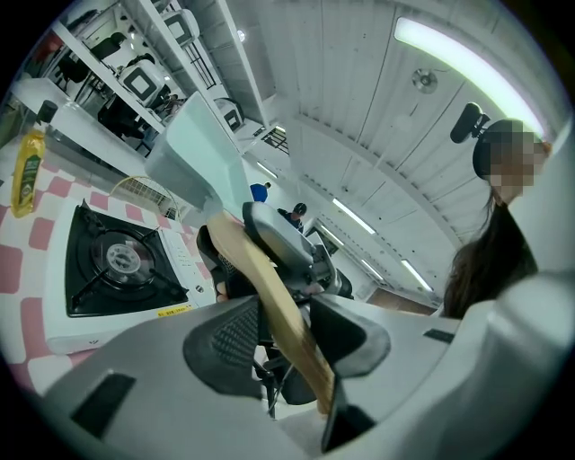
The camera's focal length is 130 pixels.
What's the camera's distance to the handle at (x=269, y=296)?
0.08 meters

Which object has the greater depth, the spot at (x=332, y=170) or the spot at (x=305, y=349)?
the spot at (x=332, y=170)

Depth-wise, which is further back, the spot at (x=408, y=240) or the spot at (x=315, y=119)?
the spot at (x=408, y=240)

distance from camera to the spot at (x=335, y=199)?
2.92 meters

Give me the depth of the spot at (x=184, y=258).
0.31 meters

